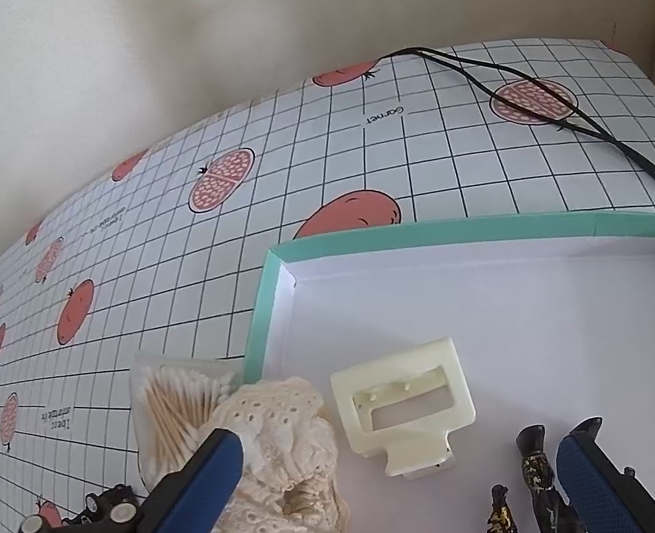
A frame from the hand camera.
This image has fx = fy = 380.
Seen from the camera, which is farther off, point (128, 96) or the plain cream wall located at (267, 9)?
Point (128, 96).

Need to know how much deeper the table located at (514, 182) is than point (640, 263). Round it.
Around 6 cm.

Could you estimate how far point (110, 399) is from the camera? Round it.
Around 24 cm.

